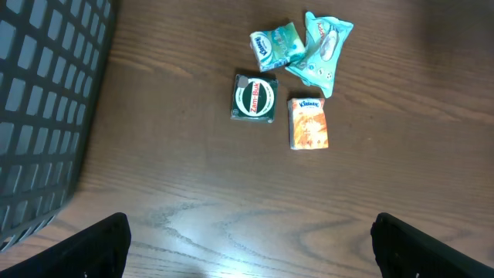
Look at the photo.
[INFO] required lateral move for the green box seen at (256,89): Right
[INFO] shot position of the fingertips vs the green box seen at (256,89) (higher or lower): Lower
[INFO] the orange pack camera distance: 36 cm
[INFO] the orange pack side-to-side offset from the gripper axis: Right by 8 cm
